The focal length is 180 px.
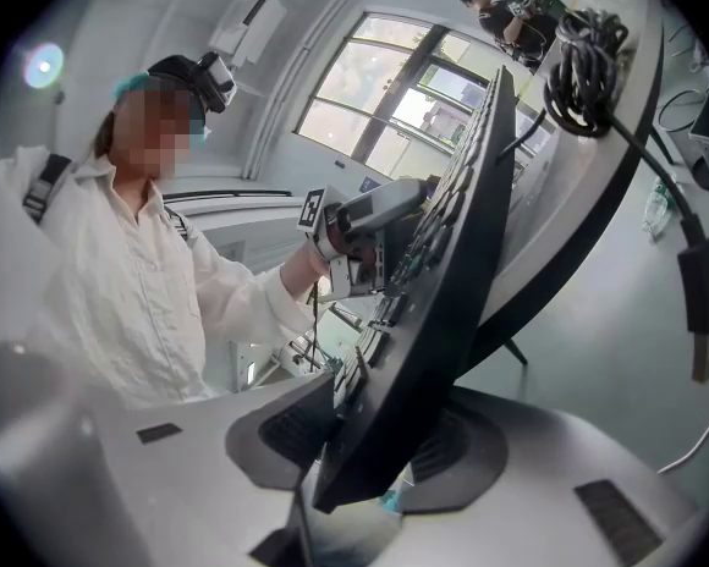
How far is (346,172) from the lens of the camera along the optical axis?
3367mm

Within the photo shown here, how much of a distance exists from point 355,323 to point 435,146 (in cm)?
440.5

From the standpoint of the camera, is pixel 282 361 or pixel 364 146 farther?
pixel 282 361

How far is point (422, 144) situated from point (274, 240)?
10.460 feet

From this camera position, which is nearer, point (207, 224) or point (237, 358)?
point (207, 224)

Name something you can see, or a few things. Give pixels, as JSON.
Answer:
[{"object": "keyboard", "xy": [461, 248]}]

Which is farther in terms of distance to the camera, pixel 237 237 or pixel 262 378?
pixel 262 378

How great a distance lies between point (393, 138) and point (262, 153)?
3146mm

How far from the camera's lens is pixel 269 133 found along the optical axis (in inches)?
140.80

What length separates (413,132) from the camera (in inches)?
110.48

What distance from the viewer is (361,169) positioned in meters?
3.221

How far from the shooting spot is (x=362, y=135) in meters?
3.168

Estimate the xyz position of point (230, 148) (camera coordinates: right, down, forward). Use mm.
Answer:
(-3206, -3469, 3689)

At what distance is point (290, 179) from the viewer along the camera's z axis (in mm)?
3940

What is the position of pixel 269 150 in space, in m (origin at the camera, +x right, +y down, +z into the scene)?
(-2.164, -3.345, 3.925)

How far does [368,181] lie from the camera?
3.241 meters

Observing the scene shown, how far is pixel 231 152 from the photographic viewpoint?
12.437 feet

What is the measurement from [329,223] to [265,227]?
2440 mm
